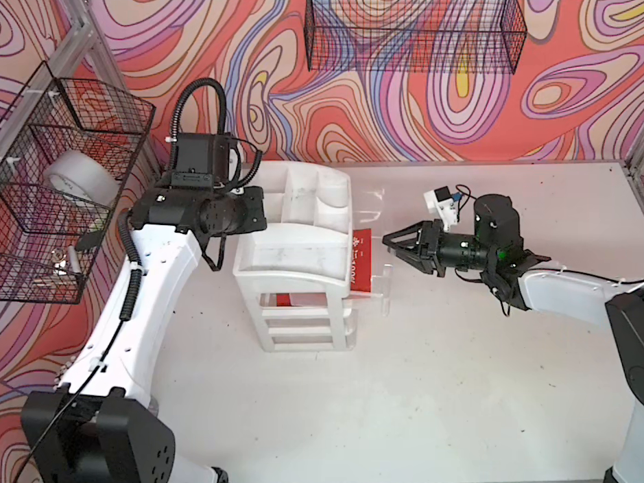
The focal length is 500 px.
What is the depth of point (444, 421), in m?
0.857
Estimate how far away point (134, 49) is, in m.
1.020
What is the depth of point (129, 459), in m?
0.414
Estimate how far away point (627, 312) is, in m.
0.514
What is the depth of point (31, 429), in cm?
40.6
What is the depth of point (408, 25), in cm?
100.3
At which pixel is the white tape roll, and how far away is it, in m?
(79, 176), 0.749 m
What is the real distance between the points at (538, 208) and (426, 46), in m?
0.445
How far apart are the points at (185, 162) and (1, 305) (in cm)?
41.9
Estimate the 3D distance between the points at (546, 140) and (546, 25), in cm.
30.8
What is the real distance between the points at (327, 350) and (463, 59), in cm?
64.8
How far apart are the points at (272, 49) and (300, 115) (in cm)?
17.2
